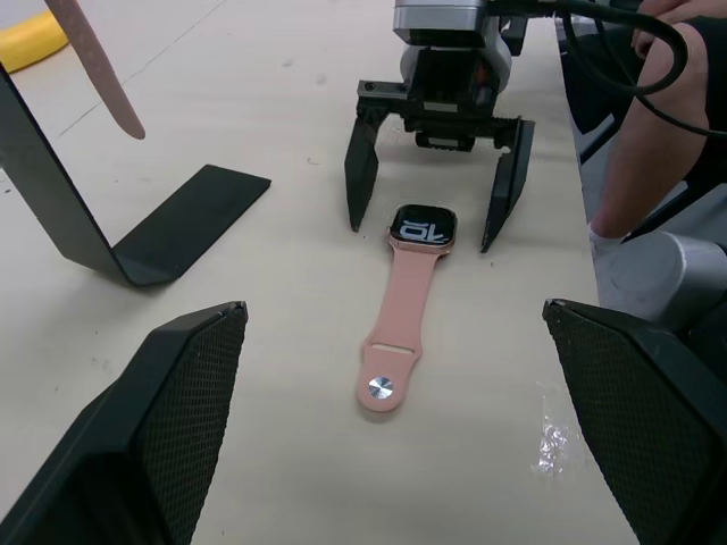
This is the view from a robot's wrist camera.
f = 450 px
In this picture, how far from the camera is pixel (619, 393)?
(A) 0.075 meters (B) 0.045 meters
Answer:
(A) 0.075 meters
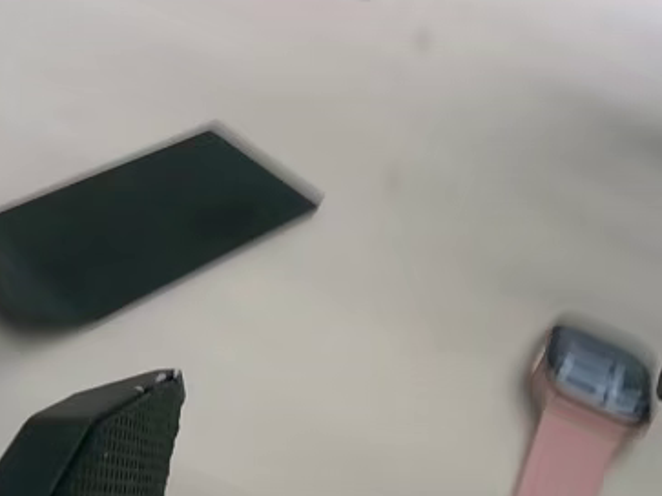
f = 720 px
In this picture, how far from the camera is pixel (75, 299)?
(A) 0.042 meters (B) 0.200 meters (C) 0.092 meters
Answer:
(B) 0.200 meters
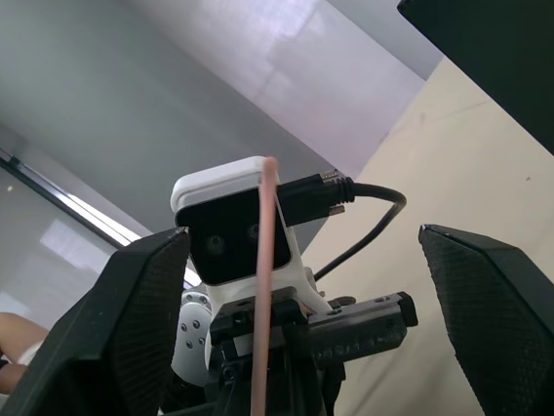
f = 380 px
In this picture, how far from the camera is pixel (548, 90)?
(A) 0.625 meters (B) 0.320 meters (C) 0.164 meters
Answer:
(C) 0.164 meters
